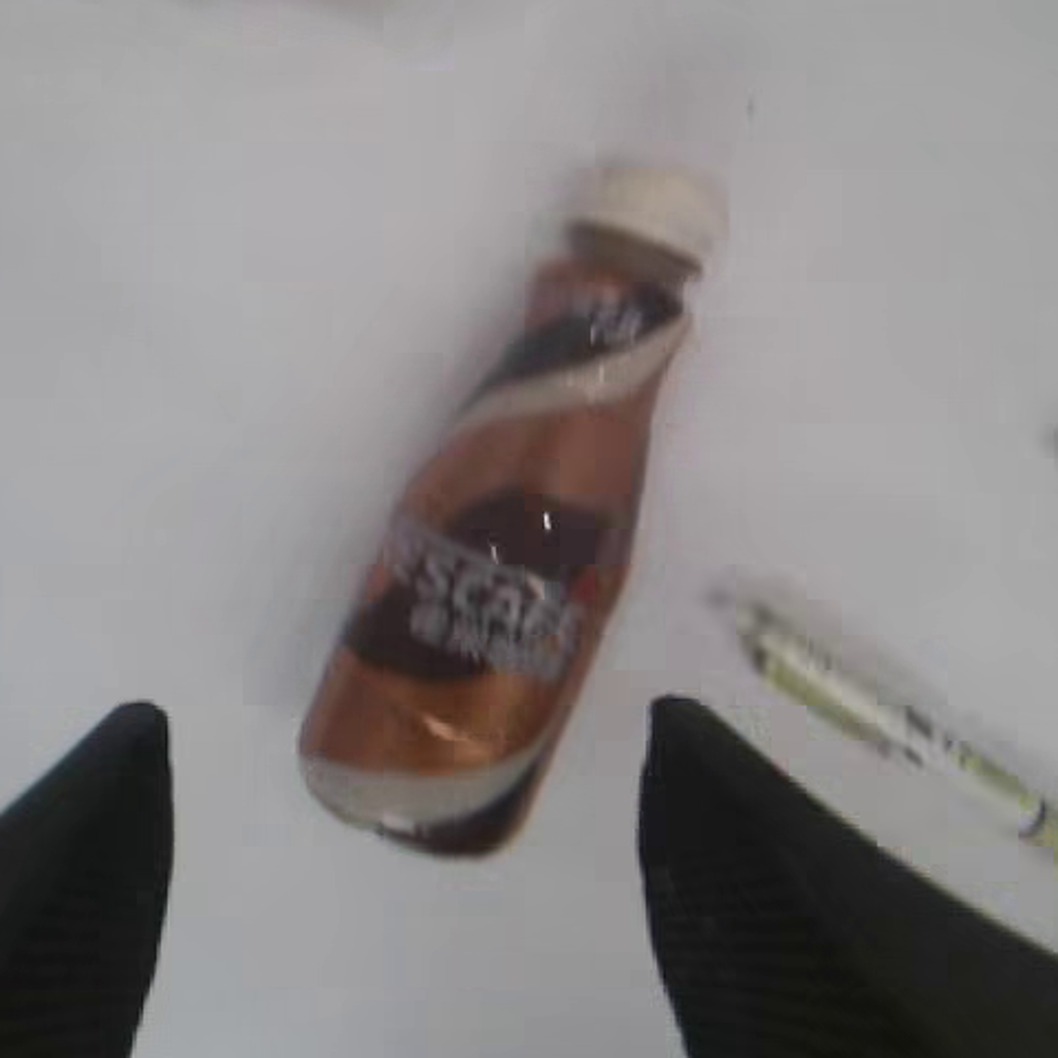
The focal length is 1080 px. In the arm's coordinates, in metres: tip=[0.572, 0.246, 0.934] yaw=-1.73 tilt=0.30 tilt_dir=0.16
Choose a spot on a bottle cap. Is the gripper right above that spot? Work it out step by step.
Bottle cap: at (671, 208)
Where the gripper would land: (448, 597)
Error right in the picture ≈ 0.046 m
Error up in the picture ≈ 0.084 m
Picture right, in the arm's axes = (cos(yaw), sin(yaw)) = (cos(-1.73), sin(-1.73)) = (-0.159, -0.987)
Picture up, in the arm's axes = (-sin(yaw), cos(yaw)) = (0.987, -0.159)
Move = error right · picture right + error up · picture up = 0.046 · (-0.159, -0.987) + 0.084 · (0.987, -0.159) = (0.076, -0.059) m
Target = tip + move = (0.572, 0.246) + (0.076, -0.059) = (0.648, 0.187) m
Length of the move = √(0.076² + (-0.059)²) = 0.096 m
Lined up (within 0.02 m)? 0.096 ≥ 0.02, so no
